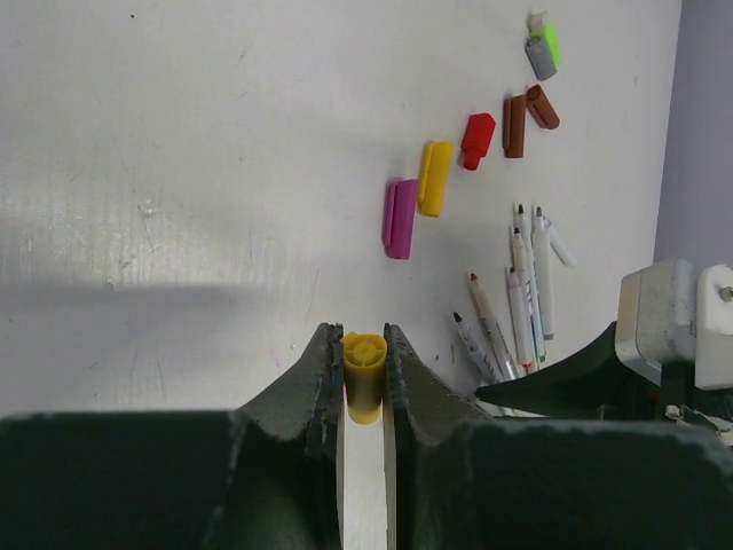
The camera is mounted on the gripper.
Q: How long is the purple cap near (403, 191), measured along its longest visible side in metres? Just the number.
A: 0.040
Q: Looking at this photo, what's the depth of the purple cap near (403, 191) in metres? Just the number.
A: 0.225
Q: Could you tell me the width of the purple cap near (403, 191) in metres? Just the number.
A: 0.014
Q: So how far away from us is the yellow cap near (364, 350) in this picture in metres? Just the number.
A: 0.119
